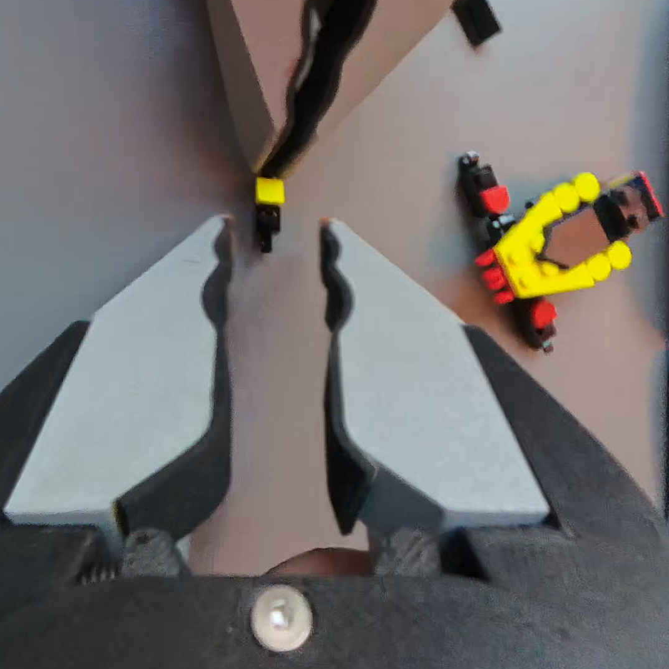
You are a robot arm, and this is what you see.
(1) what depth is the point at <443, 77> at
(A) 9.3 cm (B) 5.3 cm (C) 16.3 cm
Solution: C
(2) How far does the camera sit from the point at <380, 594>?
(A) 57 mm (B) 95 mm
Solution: A
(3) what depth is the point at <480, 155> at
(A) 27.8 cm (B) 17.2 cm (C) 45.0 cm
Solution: B
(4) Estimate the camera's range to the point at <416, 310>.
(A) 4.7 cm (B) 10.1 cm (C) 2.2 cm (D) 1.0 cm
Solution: B
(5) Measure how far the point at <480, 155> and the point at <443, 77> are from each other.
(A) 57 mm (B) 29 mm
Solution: B
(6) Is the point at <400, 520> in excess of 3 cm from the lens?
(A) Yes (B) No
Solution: A
